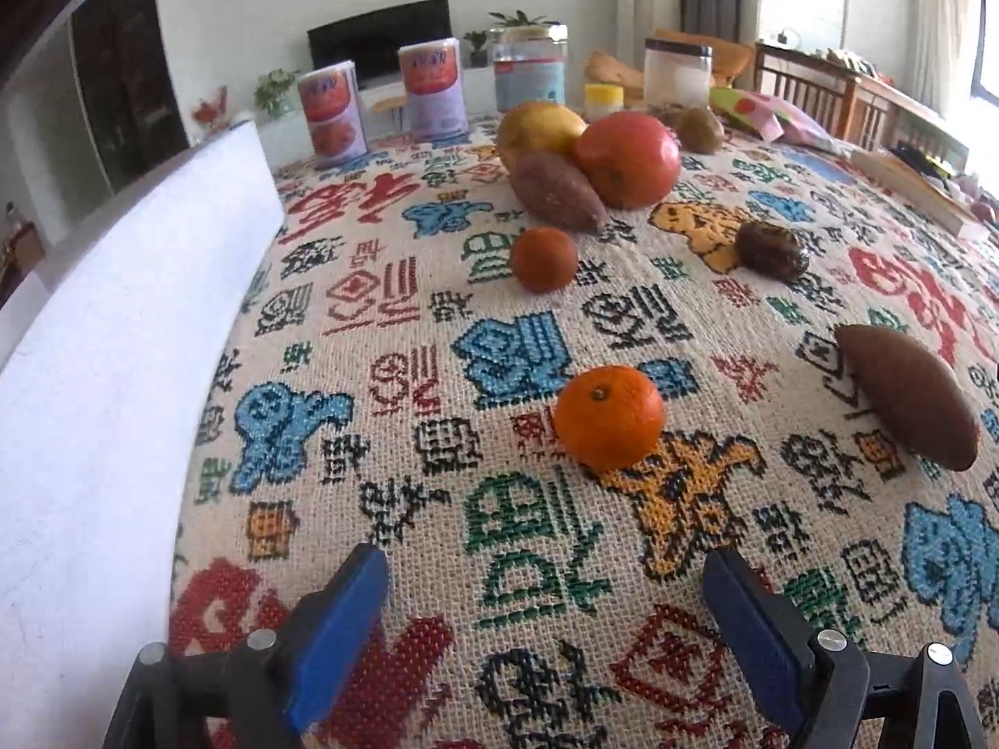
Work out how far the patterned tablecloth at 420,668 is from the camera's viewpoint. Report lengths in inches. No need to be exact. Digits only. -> 4
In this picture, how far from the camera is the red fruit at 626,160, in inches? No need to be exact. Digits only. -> 8
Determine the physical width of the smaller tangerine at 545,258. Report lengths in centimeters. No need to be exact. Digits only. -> 3
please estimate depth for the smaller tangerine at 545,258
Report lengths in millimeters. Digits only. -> 177
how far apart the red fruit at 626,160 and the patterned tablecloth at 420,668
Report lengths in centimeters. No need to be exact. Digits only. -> 26
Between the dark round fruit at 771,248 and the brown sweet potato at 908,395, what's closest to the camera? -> brown sweet potato
